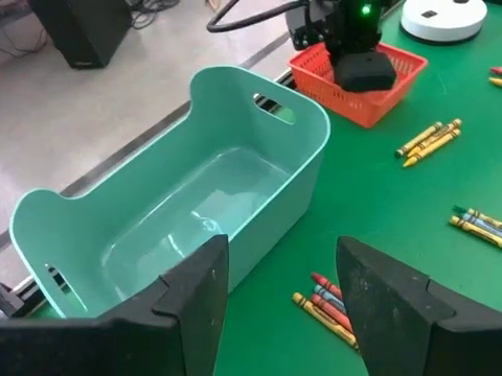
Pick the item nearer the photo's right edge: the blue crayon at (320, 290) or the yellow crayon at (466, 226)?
the yellow crayon

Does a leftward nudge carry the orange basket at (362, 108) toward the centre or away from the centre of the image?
toward the centre

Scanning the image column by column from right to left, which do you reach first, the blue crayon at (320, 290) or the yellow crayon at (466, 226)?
the yellow crayon

